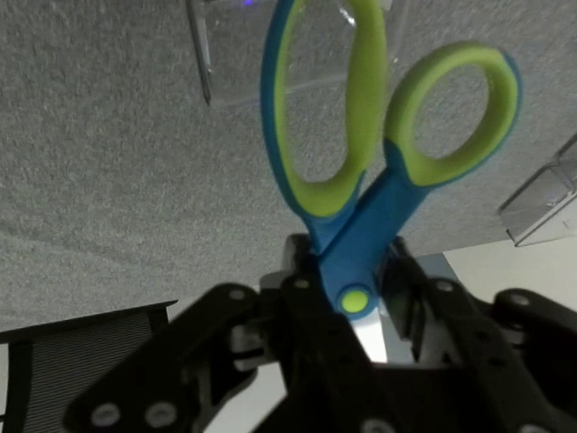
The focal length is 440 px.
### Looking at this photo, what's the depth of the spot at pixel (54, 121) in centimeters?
Its depth is about 28 centimetres.

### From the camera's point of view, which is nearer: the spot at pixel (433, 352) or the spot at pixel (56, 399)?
It's the spot at pixel (433, 352).

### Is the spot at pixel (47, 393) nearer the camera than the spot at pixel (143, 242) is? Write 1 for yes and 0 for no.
0

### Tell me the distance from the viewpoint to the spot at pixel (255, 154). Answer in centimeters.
Close to 37 centimetres.

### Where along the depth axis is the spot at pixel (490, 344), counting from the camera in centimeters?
Looks like 10 centimetres.

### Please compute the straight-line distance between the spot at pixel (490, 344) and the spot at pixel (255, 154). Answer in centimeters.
About 30 centimetres.

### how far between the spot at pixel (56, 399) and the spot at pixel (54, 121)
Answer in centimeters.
Best guess: 90 centimetres.

